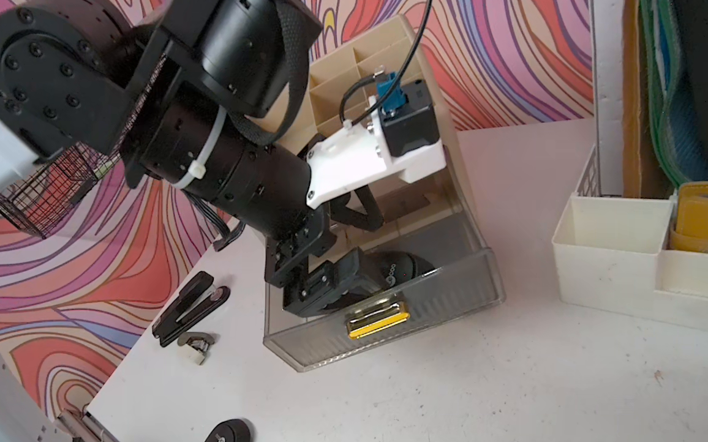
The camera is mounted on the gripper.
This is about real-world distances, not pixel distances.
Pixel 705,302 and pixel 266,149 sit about forty-one centimetres from each other.
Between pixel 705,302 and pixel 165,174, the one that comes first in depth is pixel 165,174.
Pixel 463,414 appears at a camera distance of forty-three centimetres.
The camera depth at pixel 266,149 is twenty-eight centimetres.
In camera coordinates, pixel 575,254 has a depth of forty-three centimetres.
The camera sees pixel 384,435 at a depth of forty-four centimetres.
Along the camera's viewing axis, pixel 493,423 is forty-one centimetres out.
